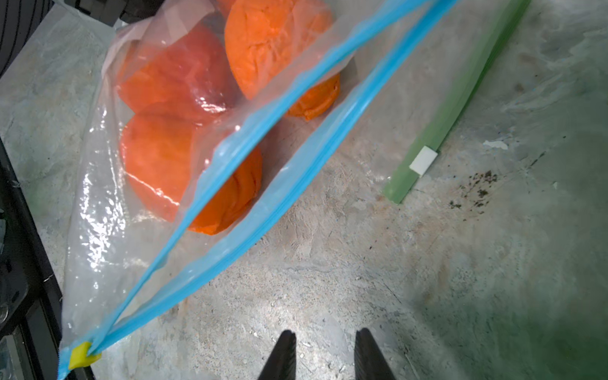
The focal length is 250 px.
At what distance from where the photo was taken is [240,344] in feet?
0.52

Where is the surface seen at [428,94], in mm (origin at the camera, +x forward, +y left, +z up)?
(152, -76, 54)

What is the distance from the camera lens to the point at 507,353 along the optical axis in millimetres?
108

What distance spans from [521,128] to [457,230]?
0.06m

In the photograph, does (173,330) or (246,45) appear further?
(173,330)

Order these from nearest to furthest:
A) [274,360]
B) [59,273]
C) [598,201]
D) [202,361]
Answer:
[274,360] < [598,201] < [202,361] < [59,273]

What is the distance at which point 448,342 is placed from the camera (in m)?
0.12

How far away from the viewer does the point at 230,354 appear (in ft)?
0.52

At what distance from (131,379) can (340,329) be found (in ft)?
0.51

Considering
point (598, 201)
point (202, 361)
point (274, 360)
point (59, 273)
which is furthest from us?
point (59, 273)

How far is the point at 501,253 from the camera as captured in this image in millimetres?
118

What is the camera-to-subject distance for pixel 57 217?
264mm

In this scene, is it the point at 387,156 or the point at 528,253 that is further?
the point at 387,156

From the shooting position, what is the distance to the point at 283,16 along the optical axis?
0.415ft

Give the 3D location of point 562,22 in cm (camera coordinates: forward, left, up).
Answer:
(13.4, -14.3, 8.7)

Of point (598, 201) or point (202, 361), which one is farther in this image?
point (202, 361)

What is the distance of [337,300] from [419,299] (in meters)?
0.04

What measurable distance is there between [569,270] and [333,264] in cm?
11.0

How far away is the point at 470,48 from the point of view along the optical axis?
15.0cm

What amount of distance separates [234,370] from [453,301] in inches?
5.18

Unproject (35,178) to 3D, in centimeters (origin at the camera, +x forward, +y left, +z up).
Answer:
(29.7, 29.2, 1.1)

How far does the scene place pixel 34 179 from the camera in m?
0.30

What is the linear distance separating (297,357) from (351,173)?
105 mm
